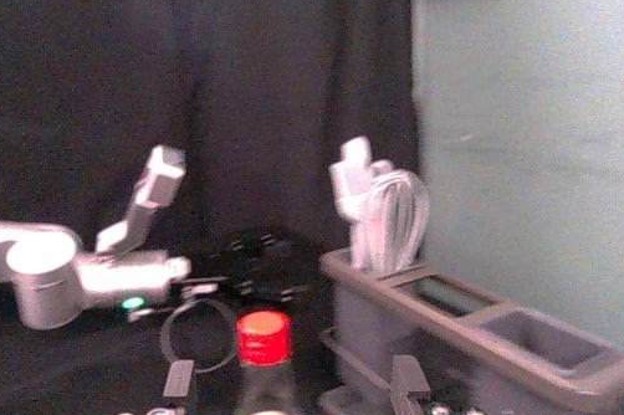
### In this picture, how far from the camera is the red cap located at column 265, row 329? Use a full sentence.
The z-distance from the camera to the red cap located at column 265, row 329 is 30.2 cm.

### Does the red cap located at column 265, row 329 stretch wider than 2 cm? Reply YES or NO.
YES

